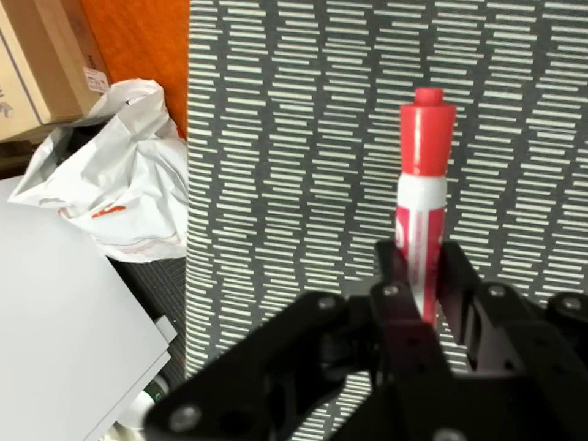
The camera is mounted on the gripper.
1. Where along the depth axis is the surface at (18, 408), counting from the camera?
~0.694 m
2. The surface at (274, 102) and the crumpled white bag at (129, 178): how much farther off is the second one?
~0.487 m
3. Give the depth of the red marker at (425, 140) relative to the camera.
~0.144 m
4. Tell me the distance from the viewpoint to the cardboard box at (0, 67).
~0.778 m
